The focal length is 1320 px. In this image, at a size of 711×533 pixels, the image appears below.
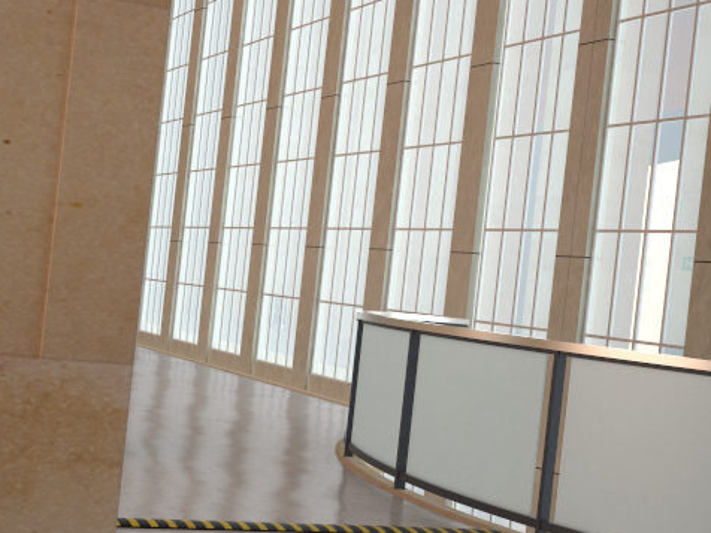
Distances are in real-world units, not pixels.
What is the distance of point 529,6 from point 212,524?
51.2 ft

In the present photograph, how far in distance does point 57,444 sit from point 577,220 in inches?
607

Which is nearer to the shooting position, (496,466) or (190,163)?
(496,466)

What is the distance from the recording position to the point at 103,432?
749 cm

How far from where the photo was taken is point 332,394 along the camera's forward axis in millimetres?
29124

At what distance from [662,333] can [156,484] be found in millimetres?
9911

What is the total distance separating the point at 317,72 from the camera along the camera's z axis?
104ft

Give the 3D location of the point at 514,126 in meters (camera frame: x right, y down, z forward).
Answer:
(2.81, -2.50, 23.93)

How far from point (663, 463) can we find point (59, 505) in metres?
5.29

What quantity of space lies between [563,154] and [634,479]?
1228 cm

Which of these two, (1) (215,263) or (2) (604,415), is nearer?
(2) (604,415)

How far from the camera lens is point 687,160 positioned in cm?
1982

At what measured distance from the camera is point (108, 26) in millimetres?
7438

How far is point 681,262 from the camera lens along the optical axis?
64.6 ft

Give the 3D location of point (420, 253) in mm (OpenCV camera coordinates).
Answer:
(1276, -263, 26499)

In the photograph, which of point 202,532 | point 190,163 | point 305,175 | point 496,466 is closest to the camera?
point 202,532

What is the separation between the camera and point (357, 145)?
29487mm

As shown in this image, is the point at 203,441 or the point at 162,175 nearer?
the point at 203,441

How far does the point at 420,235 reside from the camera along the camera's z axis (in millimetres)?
26571

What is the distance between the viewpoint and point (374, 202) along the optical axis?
28.2m

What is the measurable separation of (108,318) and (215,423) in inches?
425

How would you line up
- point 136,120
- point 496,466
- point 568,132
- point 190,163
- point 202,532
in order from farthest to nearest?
point 190,163 → point 568,132 → point 496,466 → point 202,532 → point 136,120

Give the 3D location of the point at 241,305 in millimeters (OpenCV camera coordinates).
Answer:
(-3008, 1022, 34604)
